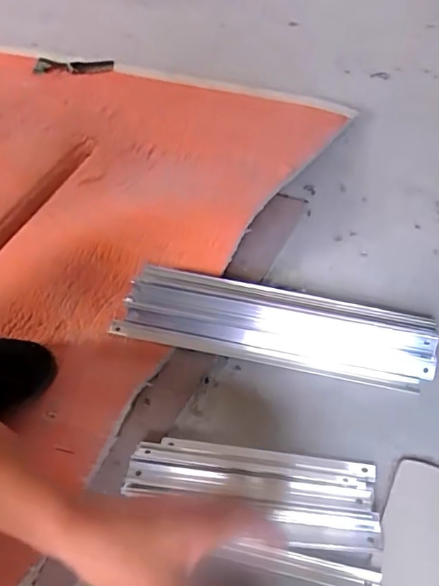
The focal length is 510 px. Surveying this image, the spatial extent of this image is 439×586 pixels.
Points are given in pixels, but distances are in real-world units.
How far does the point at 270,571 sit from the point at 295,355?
0.737ft

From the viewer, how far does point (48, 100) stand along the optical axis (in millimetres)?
1027

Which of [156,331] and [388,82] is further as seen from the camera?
[388,82]

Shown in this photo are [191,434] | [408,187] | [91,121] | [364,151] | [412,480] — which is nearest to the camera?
[412,480]

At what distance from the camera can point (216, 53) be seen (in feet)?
5.391

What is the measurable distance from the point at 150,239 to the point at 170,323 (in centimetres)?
14.2

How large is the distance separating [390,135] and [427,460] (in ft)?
2.002

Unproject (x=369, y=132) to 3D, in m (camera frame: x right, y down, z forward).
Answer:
(0.265, -0.281, 0.889)

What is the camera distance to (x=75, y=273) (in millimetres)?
637

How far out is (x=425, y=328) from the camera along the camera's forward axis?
0.542m

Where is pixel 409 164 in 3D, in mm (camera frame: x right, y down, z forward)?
(308, -206, 807)

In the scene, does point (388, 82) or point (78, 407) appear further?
point (388, 82)

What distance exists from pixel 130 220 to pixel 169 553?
1.601 feet

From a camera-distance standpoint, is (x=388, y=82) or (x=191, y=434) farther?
(x=388, y=82)

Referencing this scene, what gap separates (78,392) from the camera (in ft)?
1.772

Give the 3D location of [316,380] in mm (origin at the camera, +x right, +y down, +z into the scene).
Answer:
(107, 96, 540)

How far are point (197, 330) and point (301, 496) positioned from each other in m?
0.222

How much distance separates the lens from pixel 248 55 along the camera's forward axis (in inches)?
61.98

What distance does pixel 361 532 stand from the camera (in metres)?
0.414

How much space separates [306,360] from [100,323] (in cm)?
24.2

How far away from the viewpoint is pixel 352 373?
0.537 metres

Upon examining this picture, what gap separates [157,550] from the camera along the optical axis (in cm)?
29.7

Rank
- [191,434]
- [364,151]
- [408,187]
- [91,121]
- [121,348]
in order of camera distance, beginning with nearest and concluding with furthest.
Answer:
1. [191,434]
2. [121,348]
3. [408,187]
4. [364,151]
5. [91,121]
